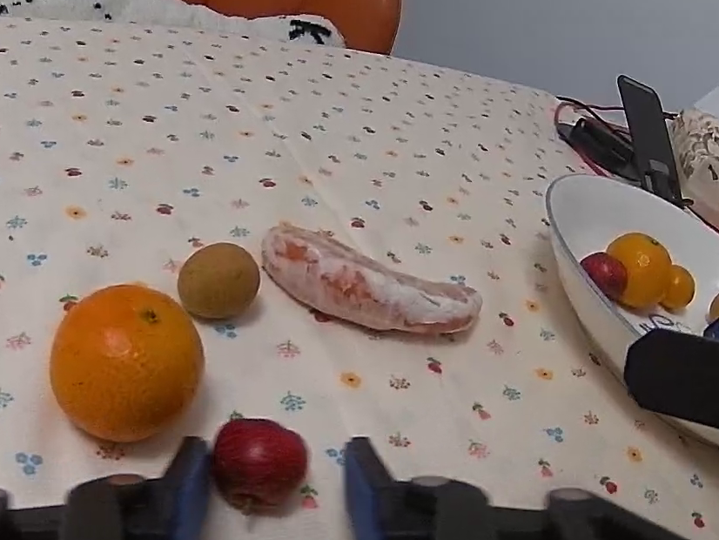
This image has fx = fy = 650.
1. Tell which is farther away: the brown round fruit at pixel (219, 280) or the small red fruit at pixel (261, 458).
The brown round fruit.
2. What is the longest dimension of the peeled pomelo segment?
3.4 inches.
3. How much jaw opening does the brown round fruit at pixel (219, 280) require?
1.1 inches.
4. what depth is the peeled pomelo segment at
8.9 inches.
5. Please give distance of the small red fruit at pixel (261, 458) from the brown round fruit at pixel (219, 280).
2.9 inches.
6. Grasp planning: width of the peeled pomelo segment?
0.9 inches.
